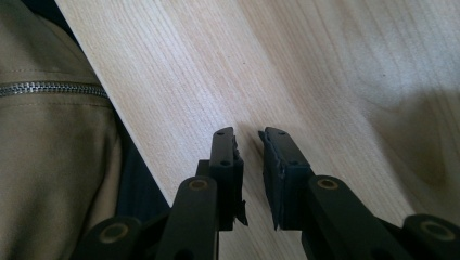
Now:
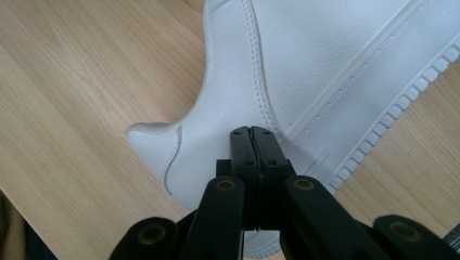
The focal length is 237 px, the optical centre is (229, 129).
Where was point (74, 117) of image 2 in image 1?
[273, 37]
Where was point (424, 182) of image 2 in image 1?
out of view
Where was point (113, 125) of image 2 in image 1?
[349, 67]
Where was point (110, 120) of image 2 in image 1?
[344, 57]
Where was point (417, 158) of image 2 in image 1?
out of view
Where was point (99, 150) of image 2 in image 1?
[308, 108]
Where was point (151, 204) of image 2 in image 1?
hidden
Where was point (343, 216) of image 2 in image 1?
on the gripper
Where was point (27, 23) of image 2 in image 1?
out of view
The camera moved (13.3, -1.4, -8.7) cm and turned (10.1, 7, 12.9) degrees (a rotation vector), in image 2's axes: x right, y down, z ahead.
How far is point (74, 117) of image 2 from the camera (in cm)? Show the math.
In image 1: (273, 37)
Lens distortion: small
Without the rotation = (273, 37) rotated by (-10.1, -7, -12.9) degrees = (227, 79)
Shift in x = 227 − 74 = 153 px
Pixels from centre = 227 − 229 = -2 px
Depth = (focal length × move right − pixels from centre × move ahead) / shift = (237 × 13.3 − (-2) × (-8.7)) / 153 = (3152.1 − 17.4) / 153 = 3134.7 / 153 = 20.5 cm
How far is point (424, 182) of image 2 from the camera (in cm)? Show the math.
In image 1: out of view, so can't triangulate
Depth by eye ≈ 18.0 cm
